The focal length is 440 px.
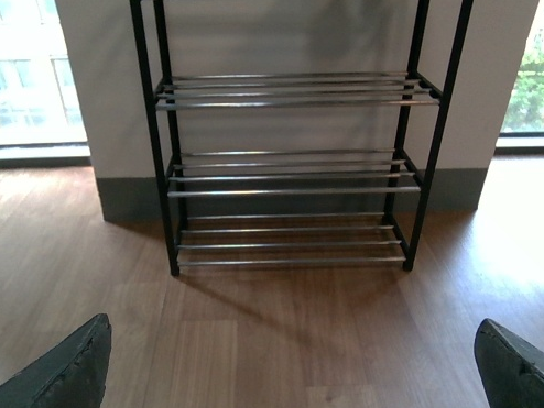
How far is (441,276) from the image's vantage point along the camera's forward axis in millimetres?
907

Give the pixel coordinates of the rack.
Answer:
(292,190)

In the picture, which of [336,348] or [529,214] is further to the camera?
[529,214]

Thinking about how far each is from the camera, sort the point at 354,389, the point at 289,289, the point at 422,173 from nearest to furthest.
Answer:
the point at 354,389 → the point at 289,289 → the point at 422,173

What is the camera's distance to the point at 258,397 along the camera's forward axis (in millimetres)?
649

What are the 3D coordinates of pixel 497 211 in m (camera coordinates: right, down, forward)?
(0.585, 0.021, 1.154)

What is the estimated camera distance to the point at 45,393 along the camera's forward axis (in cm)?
6.9

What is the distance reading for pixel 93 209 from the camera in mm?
1131

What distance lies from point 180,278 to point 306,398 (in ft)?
1.199

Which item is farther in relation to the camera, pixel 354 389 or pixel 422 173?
pixel 422 173

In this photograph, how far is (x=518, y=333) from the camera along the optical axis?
0.761m

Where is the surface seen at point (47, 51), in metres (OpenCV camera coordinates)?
(-0.650, -0.444, 1.273)

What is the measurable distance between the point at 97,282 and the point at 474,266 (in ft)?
2.589

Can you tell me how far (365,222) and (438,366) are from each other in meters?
0.475

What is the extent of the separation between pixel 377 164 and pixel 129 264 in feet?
2.058

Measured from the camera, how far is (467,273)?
92.0 centimetres

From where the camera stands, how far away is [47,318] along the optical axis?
774mm

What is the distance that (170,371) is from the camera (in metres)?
0.684
